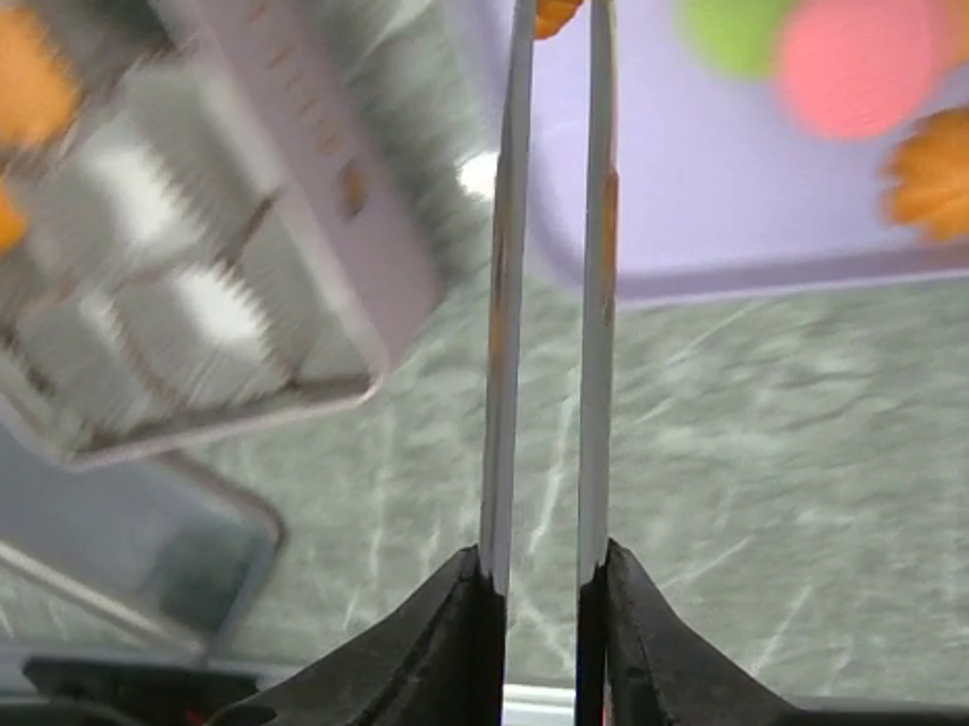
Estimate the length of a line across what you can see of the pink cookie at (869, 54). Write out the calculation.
Real size ≈ 4.6 cm
Opposite edges: (776, 54), (955, 54)
Size in the image = 955 − 776 = 179 px
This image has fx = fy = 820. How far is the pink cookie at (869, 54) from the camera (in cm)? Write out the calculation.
Depth = focal length × real size ÷ size in the image = 820 × 4.6 ÷ 179 = 21.1 cm
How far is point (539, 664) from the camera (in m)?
0.465
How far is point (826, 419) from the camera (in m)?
0.315
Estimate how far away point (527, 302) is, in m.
0.310
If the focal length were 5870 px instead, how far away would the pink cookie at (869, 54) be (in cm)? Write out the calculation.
Depth = focal length × real size ÷ size in the image = 5870 × 4.6 ÷ 179 = 150.8 cm
